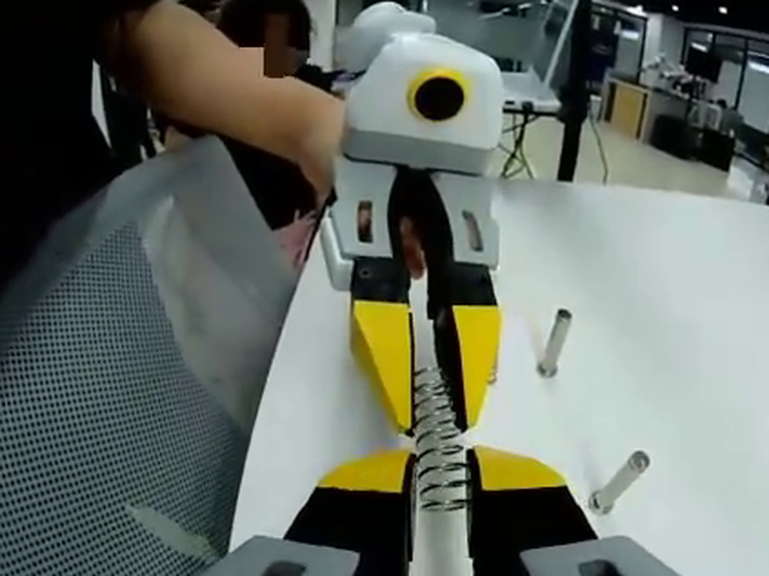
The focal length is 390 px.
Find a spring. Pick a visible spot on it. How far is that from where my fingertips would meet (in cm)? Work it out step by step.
Where the fingertips would meet: at (438, 462), depth ≈ 12.5 cm
Spring: at (442, 473), depth ≈ 11.6 cm
Forward = object depth − fingertip depth = 11.6 − 12.5 = -0.9 cm
Right of the fingertips ≈ 0.1 cm
Down from the fingertips ≈ 0.0 cm
Straight-line distance = √(forward² + right² + down²) = √((-0.9)² + 0.1² + 0.0²) = 0.9 cm
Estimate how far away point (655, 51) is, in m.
4.412
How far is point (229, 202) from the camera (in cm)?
31.0
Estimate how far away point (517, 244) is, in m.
0.447
